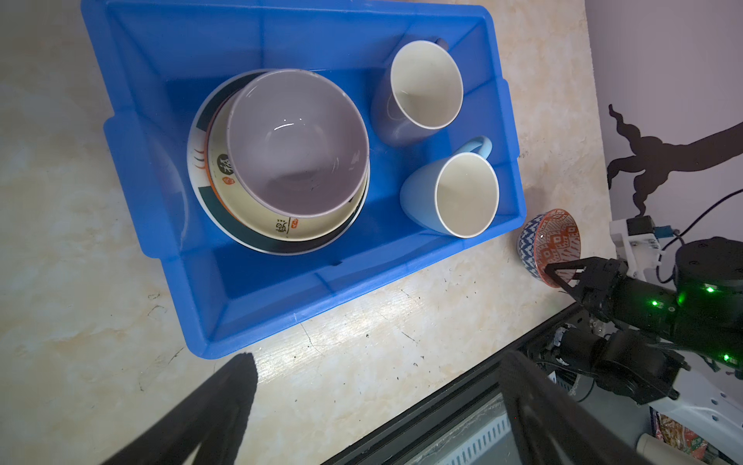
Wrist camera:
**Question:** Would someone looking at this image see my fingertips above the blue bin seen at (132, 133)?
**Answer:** no

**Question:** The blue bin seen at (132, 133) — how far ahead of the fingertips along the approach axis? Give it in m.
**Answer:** 0.118 m

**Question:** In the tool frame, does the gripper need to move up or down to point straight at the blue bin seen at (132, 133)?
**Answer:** up

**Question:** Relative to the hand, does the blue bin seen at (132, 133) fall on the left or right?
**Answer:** left

